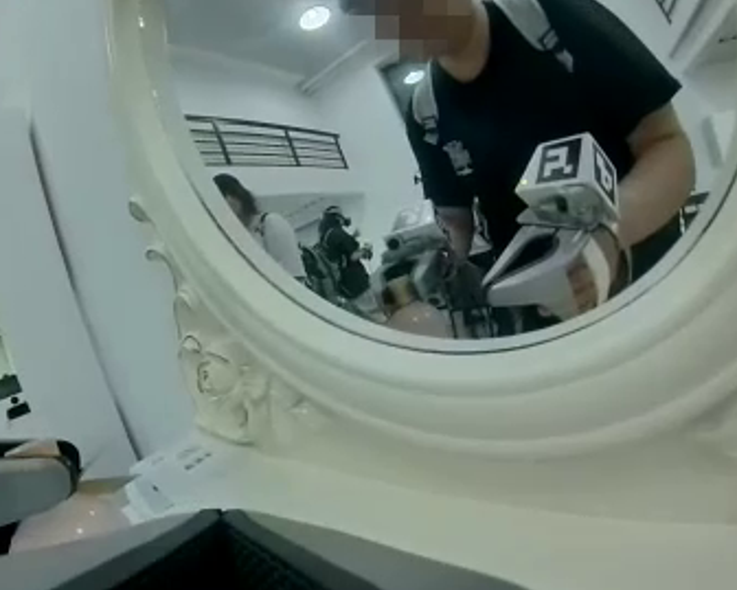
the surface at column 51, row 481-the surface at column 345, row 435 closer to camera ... the surface at column 51, row 481
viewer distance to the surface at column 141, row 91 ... 283 mm
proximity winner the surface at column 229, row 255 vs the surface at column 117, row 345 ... the surface at column 229, row 255
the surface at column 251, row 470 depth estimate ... 280 mm
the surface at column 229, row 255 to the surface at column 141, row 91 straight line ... 222 mm
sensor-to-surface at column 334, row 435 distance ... 254 mm
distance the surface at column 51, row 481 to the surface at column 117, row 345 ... 679 mm
